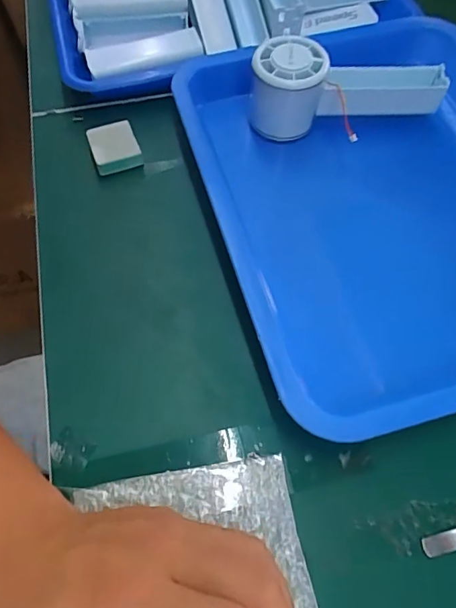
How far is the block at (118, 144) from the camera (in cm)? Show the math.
Opposite edges: (108, 124), (121, 171)
Physical size ≈ 4.1 cm
Size in the image = √((121 − 108)² + (171 − 124)²) = 49 px
Focal length ≈ 460 px
Depth = focal length × physical size ÷ size in the image = 460 × 4.1 ÷ 49 = 38.5 cm
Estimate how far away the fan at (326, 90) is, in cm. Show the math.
Opposite edges: (251, 85), (449, 85)
Physical size ≈ 16.0 cm
Size in the image = 449 − 251 = 198 px
Depth = focal length × physical size ÷ size in the image = 460 × 16.0 ÷ 198 = 37.2 cm
